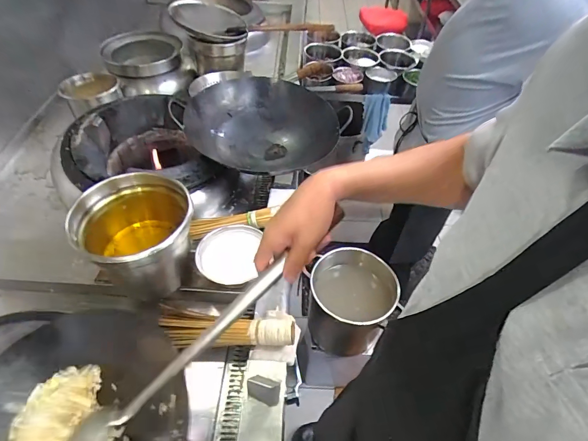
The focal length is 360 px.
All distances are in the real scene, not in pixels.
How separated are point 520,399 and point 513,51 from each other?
31.89 inches

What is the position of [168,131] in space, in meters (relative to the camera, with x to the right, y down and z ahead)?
(-0.421, -0.299, 1.191)

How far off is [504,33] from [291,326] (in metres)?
0.76

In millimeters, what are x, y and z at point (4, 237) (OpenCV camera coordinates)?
(-756, 43, 928)

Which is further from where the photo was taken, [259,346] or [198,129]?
[198,129]

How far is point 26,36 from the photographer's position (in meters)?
1.24

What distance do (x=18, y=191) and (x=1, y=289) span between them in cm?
33.0

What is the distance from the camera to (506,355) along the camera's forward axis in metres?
0.20

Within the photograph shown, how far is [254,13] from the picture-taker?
154.0 cm

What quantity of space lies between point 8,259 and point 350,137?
1238 mm

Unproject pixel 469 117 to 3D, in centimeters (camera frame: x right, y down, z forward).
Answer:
(43.9, -25.7, 88.9)

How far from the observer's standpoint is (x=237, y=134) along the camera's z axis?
1.07m

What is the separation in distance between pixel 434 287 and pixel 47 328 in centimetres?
61.8

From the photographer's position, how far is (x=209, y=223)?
3.089 feet

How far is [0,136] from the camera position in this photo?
113.9 cm

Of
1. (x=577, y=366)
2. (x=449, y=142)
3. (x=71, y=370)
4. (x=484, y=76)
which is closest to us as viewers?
(x=577, y=366)

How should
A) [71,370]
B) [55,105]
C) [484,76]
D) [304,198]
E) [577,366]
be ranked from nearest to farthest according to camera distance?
1. [577,366]
2. [304,198]
3. [71,370]
4. [484,76]
5. [55,105]

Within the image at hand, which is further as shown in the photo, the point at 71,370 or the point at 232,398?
the point at 232,398

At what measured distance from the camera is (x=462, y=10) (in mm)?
851

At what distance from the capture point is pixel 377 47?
4.727ft

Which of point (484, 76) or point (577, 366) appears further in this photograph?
point (484, 76)

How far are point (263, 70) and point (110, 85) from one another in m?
0.77

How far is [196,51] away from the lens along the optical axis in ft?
4.44
